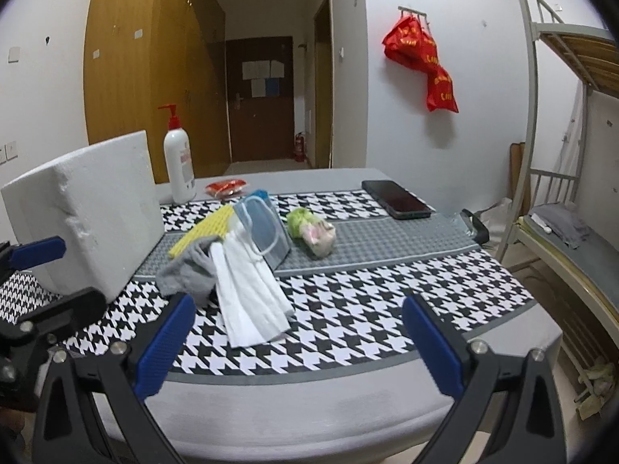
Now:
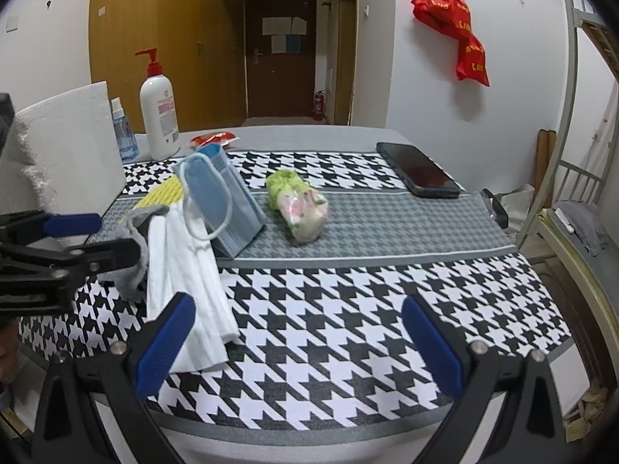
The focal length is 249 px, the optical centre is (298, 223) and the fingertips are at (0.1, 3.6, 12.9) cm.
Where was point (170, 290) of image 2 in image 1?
[238, 291]
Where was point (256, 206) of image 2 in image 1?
[286, 234]
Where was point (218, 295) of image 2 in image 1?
[278, 289]
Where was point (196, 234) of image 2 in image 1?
[252, 252]
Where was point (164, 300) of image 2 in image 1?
[234, 299]
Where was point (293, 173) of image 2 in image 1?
[306, 210]
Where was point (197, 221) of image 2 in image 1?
[250, 244]
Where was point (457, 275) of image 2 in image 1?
[432, 267]
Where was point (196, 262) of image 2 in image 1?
[256, 271]
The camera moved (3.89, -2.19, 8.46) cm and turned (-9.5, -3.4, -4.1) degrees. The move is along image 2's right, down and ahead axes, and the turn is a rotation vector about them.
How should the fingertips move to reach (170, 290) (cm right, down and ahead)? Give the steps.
Match in image 1: (238, 291)
Lens distortion: too large to triangulate
Depth by eye: about 14.3 cm
Right of the camera: about -8.4 cm
Down from the camera: about 4.4 cm
Offset = (right, down, depth) - fingertips = (-8.4, 4.4, 14.3) - (0.1, 3.6, 12.9) = (-8.5, 0.8, 1.4) cm
Would the fingertips close on that exact spot? no
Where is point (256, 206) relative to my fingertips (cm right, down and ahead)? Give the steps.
Match in image 1: (286, 234)
Lens distortion: small
With the camera's turn undone = (286, 234) rotated by (9.5, 3.4, 4.1) degrees = (302, 192)
Disparity in x = 302 - 256 = 46 px
Pixels from centre = 302 - 298 = 4 px
Depth = (focal length * move right - pixels from centre * move ahead) / disparity = (249 * 3.89 - 4 * 8.46) / 46 = (968.61 - 33.84) / 46 = 934.77 / 46 = 20.3 cm
Right of the camera = (x - centre x) * depth / focal length = (256 - 298) * 20.3 / 249 = -3.4 cm
Down from the camera = (y - centre y) * depth / focal length = (206 - 223) * 20.3 / 249 = -1.4 cm
Offset = (right, down, depth) - fingertips = (-3.4, -1.4, 20.3) - (0.1, 3.6, 12.9) = (-3.5, -5.0, 7.4) cm
Would the fingertips close on that exact spot? no
